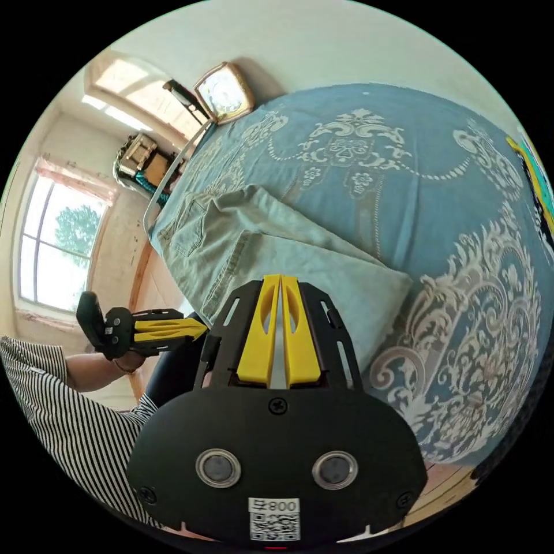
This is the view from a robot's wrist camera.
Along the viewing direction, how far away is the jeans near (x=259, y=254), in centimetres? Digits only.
30.5
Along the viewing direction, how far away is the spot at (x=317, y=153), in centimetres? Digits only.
31.3
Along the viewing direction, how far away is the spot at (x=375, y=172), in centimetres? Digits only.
23.5
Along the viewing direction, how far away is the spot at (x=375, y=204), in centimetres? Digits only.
22.8
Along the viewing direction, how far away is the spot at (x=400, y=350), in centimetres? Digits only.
17.0
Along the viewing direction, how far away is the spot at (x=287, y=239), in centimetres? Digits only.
26.9
